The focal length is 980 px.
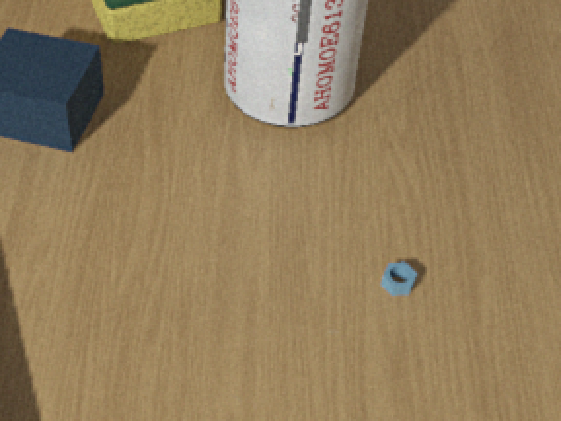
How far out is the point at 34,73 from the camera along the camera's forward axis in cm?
46.5

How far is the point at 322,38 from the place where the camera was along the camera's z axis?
0.452m

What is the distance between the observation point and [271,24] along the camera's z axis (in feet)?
1.464

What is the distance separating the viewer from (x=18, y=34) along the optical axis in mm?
484

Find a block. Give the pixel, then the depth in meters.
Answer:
(37, 88), 0.457 meters
